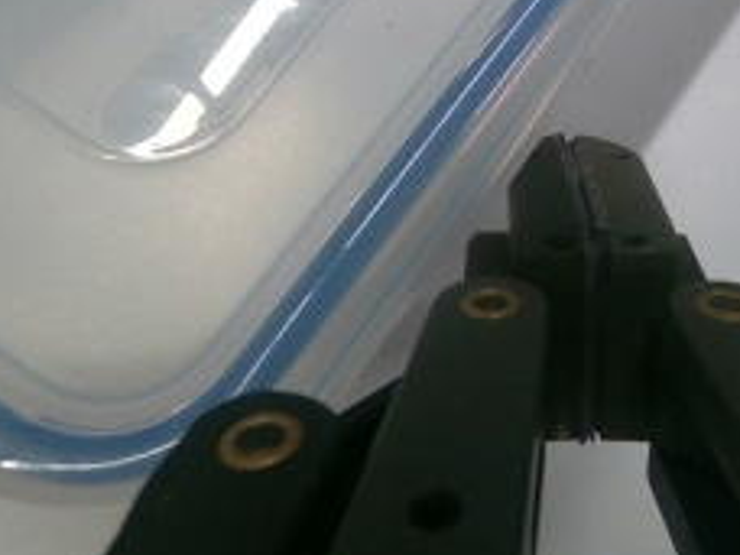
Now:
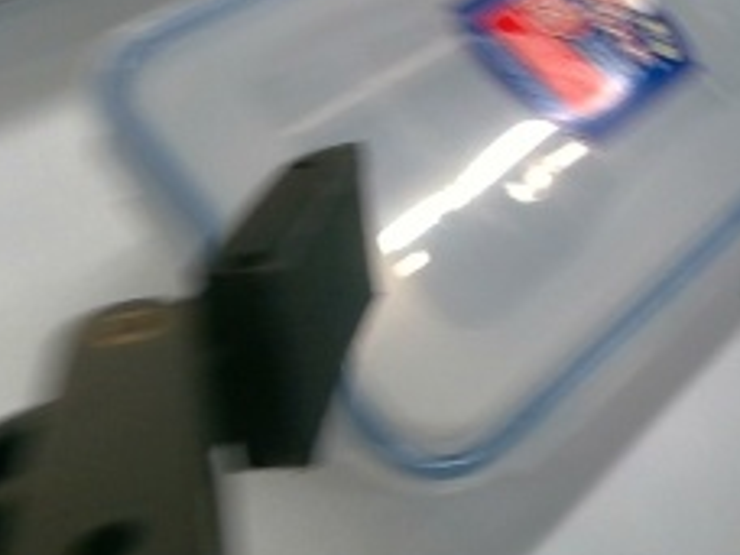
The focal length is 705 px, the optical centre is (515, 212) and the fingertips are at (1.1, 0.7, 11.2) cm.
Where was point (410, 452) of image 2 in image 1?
[42, 444]
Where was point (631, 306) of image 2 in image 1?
[478, 44]
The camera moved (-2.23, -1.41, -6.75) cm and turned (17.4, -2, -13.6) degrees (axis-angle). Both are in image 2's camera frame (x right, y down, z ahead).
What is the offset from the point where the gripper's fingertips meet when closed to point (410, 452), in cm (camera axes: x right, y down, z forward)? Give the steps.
Same point in image 1: (42, 444)
Lens distortion: small
Corrected for the turn = (42, 444) rotated by (-17.4, 2, 13.6) degrees = (-55, 565)
Disparity in x = -55 - 410 = -465 px
Pixels from centre = -55 - 515 = -570 px
Depth = (focal length × move right - pixels from centre × move ahead) / disparity = (705 × (-2.23) - (-570) × (-6.75)) / (-465) = (-1572.15 - 3847.5) / (-465) = -5419.65 / (-465) = 11.7 cm
Right of the camera = (x - centre x) × depth / focal length = (410 - 515) × 11.7 / 705 = -1.7 cm
Down from the camera = (y - centre y) × depth / focal length = (452 - 212) × 11.7 / 705 = 4.0 cm
Offset = (right, down, depth) - fingertips = (-1.7, 4.0, 11.7) - (1.1, 0.7, 11.2) = (-2.8, 3.3, 0.5) cm
Between the fingers? no
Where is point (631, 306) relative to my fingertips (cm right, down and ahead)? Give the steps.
Same point in image 1: (478, 44)
Lens distortion: small
Corrected for the turn = (478, 44) rotated by (-17.4, 2, 13.6) degrees = (518, 258)
Disparity in x = 518 - 631 = -113 px
Pixels from centre = 518 - 515 = 3 px
Depth = (focal length × move right - pixels from centre × move ahead) / disparity = (705 × (-2.23) - 3 × (-6.75)) / (-113) = (-1572.15 - (-20.25)) / (-113) = -1551.9 / (-113) = 13.7 cm
Right of the camera = (x - centre x) × depth / focal length = (631 - 515) × 13.7 / 705 = 2.3 cm
Down from the camera = (y - centre y) × depth / focal length = (306 - 212) × 13.7 / 705 = 1.8 cm
Offset = (right, down, depth) - fingertips = (2.3, 1.8, 13.7) - (1.1, 0.7, 11.2) = (1.2, 1.1, 2.5) cm
Between the fingers? no
